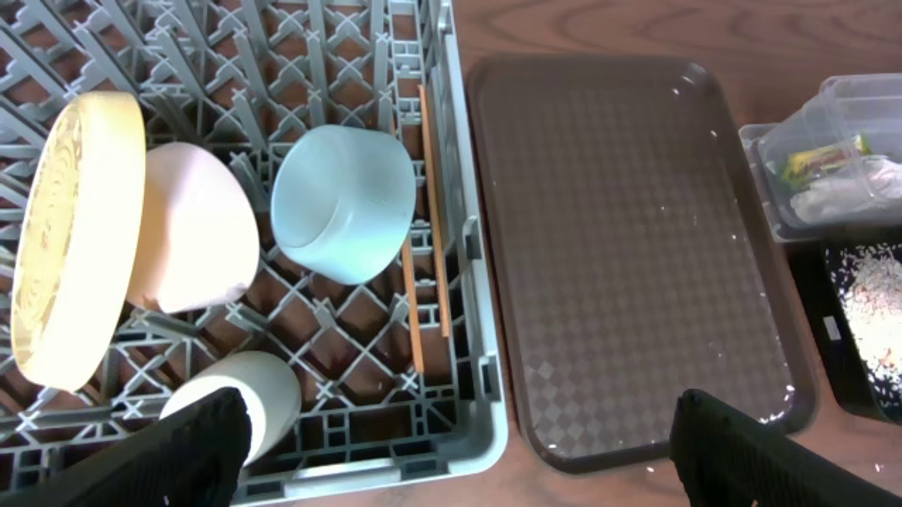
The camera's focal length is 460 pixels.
Projected onto the approach axis, the distance from the fingertips to the yellow plate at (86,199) comes to 14.0 cm.
The left/right gap between the gripper fingers and the grey dish rack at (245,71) measures 17.7 cm left.
Along the tool axis, the grey dish rack sits beyond the tool tip by 34.3 cm.
In the gripper frame, the vertical correction needed to align with the grey dish rack is 4.2 cm up.
